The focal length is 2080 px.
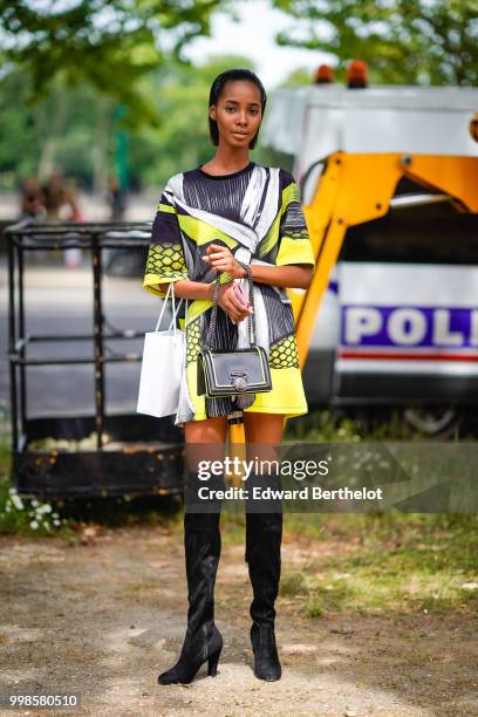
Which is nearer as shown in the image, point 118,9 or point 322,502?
point 322,502

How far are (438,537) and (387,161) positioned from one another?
198 cm

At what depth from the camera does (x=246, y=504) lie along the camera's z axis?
6928 mm

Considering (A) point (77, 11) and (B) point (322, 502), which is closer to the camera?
(B) point (322, 502)

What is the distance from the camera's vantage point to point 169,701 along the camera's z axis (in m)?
6.66

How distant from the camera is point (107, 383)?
19.8m

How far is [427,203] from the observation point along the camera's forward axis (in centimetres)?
1442

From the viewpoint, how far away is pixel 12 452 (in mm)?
10515

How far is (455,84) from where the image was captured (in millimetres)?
23400

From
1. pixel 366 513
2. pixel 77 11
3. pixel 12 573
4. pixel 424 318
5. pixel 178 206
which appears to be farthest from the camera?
pixel 77 11

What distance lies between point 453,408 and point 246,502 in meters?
8.19

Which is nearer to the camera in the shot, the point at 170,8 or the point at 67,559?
the point at 67,559

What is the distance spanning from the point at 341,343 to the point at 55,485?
4.20 metres

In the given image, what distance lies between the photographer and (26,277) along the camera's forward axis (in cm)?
4011

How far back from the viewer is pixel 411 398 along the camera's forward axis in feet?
47.3

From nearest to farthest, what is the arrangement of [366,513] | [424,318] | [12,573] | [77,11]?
[12,573], [366,513], [424,318], [77,11]

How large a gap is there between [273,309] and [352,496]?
4.70 m

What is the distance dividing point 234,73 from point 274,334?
2.82ft

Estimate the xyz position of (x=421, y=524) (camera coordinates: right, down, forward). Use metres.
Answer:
(0.96, 0.87, 10.96)

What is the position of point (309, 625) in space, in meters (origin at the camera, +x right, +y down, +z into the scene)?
(0.28, 1.06, 8.30)

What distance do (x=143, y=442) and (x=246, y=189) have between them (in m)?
5.61

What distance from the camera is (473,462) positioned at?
1242 cm

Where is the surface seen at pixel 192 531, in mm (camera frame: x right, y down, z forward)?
(-152, 569, 6854)
